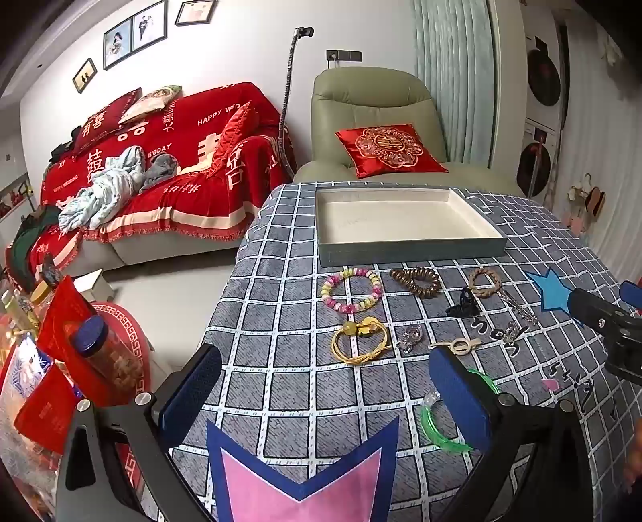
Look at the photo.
the tray seen at x=405, y=241 distance from viewpoint = 11.7 inches.
point x=225, y=190 compared to point x=319, y=407, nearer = Point x=319, y=407.
line length point x=409, y=125 to the tray seen at x=405, y=241 = 45.7 inches.
farther object (point x=188, y=257 | point x=359, y=396) = Point x=188, y=257.
distance from camera to point x=409, y=125 = 43.3 inches.
